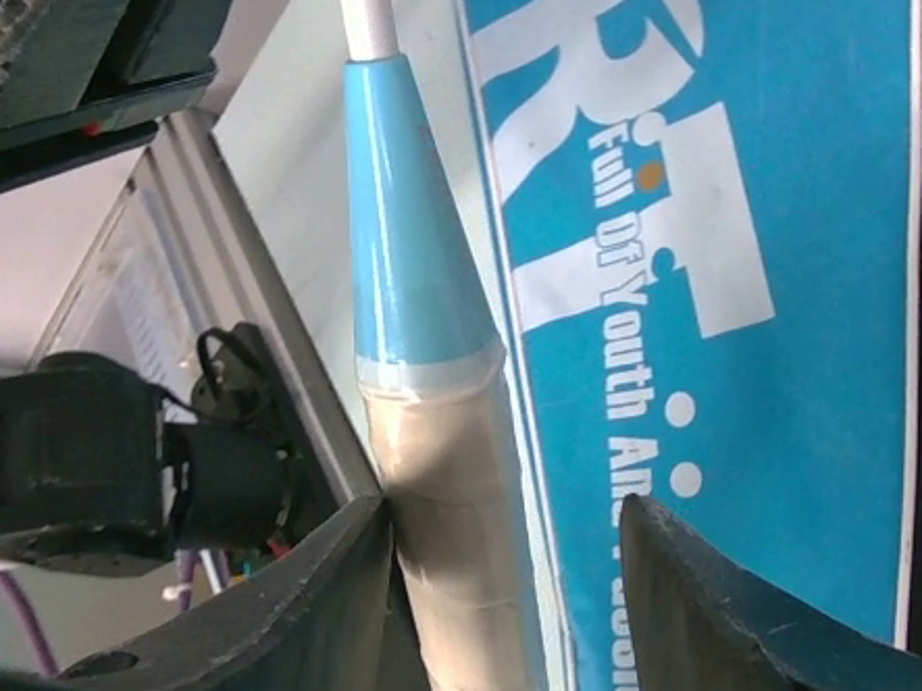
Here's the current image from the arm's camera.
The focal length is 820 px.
<question>I want a half-size crop that excludes the part of the blue cover at (698,103). Which half do I discard, left or right?</question>
<answer>right</answer>
<question>Measuring sideways from the blue cover at (698,103), which edge of the frame, right or left, could a ruler reach in the shortest distance?</question>
<answer>right</answer>
